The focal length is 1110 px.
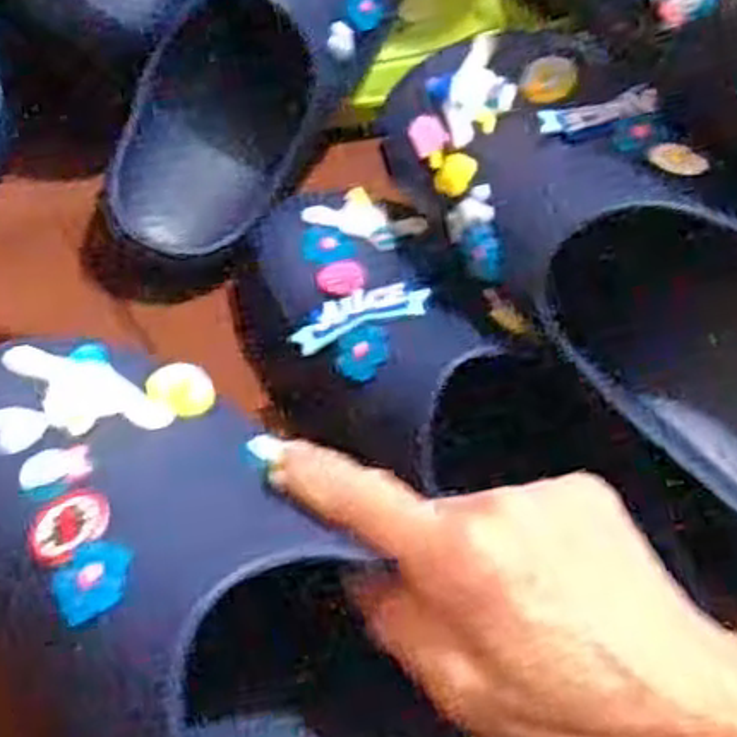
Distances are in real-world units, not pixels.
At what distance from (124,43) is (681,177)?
0.943 feet

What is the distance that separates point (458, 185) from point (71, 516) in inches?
9.60

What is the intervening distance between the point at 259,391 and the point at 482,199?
0.503ft

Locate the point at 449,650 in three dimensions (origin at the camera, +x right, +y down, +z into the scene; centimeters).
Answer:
(2.1, 7.7, 33.0)

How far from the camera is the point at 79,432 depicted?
0.39 meters

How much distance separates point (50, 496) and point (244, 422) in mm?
75

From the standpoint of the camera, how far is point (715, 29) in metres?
0.44

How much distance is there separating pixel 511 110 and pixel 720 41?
10.5 cm

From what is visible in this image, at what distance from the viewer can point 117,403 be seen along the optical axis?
0.40 meters

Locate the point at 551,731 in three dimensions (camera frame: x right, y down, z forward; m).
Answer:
(0.047, 0.095, 0.321)

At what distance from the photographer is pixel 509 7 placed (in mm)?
645

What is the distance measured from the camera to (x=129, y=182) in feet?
1.85

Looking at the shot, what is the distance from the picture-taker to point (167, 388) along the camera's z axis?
0.41 metres

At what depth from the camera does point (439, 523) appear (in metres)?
0.33

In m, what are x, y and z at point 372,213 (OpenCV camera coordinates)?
(0.002, -0.079, 0.562)

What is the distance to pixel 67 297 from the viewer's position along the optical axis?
0.59 metres

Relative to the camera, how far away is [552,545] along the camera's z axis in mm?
339
